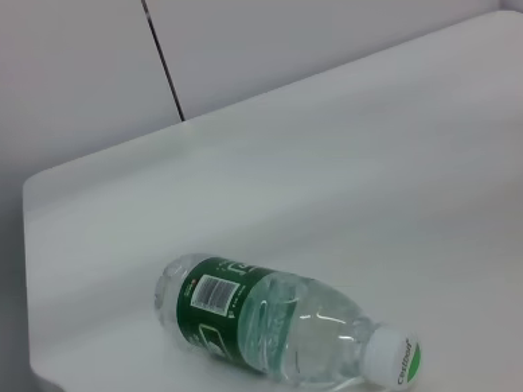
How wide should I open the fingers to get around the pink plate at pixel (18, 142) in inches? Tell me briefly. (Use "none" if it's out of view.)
none

Let's figure out how wide the bottle at pixel (280, 328) is. In inches, please. Tell me briefly. (Use "none" if it's out of view.)
That'd be about 2.4 inches.

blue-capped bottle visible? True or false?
false

